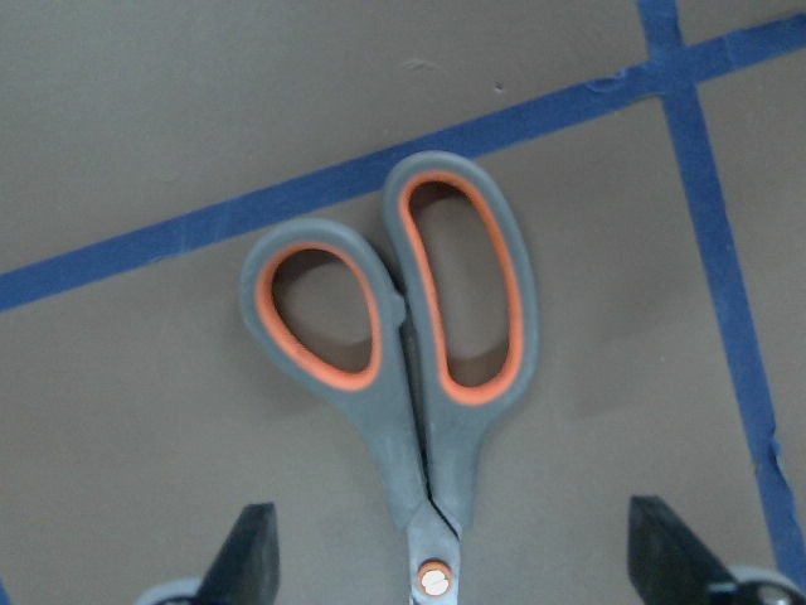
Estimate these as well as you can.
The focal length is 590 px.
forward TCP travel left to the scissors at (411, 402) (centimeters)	0.8
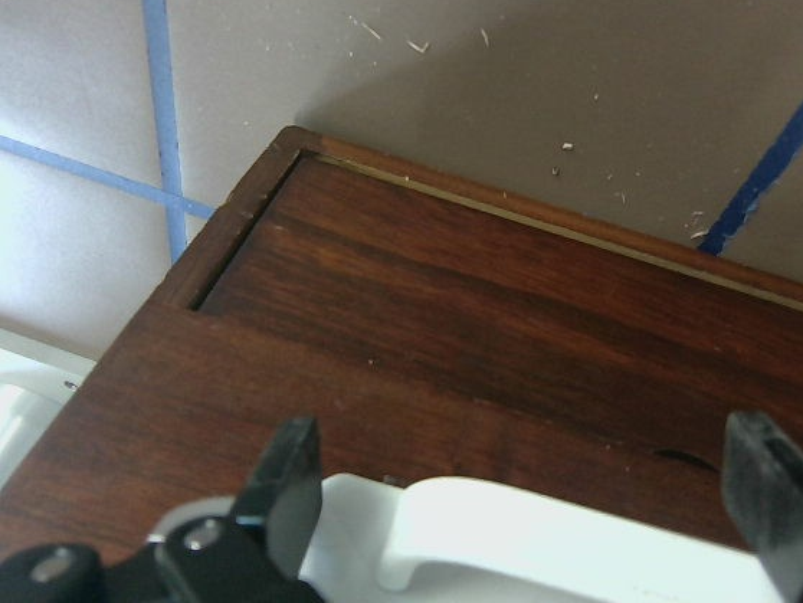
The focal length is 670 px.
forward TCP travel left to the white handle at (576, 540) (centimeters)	0.5
